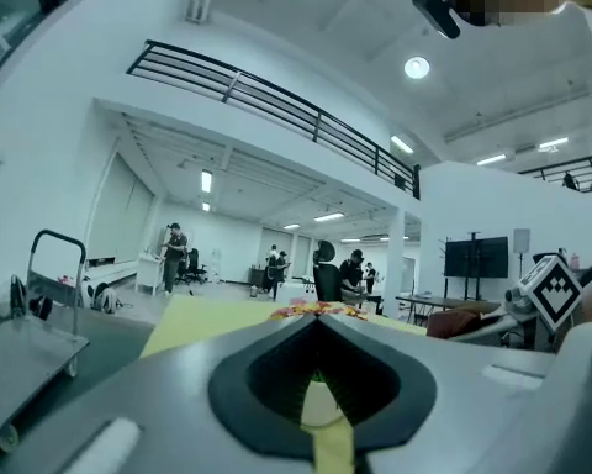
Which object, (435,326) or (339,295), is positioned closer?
(435,326)

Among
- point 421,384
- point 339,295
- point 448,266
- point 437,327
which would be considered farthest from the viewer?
point 448,266

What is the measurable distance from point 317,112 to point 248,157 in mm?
1490

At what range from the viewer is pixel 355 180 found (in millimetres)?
3064

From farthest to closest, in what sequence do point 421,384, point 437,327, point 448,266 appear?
point 448,266, point 437,327, point 421,384

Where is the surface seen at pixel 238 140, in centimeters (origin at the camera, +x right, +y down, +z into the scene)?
(-76.9, -124.9, 222.8)

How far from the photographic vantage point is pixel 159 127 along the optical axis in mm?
2386

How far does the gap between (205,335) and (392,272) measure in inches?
155.42

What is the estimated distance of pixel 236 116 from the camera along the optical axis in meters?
2.176

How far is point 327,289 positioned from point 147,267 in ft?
13.784

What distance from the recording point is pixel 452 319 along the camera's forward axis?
0.692 feet

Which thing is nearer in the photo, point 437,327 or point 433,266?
point 437,327

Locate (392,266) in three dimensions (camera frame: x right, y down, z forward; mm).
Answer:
(2067, 650, 3675)

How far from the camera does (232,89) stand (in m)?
2.274

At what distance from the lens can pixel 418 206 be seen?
13.043ft

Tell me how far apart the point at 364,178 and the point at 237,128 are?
227.5cm

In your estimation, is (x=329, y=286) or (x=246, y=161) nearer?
(x=329, y=286)

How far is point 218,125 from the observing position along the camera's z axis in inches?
82.46

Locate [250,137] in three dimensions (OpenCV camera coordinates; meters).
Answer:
(-0.623, -1.313, 2.284)

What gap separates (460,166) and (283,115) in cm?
406.8

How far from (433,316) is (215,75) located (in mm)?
3516

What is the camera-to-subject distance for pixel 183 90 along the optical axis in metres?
1.841

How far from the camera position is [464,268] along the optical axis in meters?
2.663
